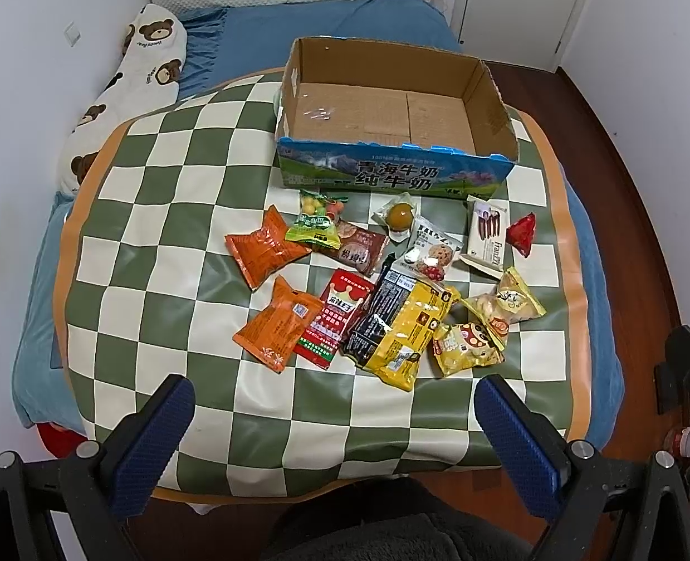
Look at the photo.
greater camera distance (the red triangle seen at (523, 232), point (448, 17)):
Point (448, 17).
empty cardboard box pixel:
(386, 110)
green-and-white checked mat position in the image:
(152, 255)
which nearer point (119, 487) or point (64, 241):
Point (119, 487).
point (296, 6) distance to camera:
1256 mm.
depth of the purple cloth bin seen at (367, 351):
Not visible.
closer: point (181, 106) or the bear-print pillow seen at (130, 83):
Point (181, 106).
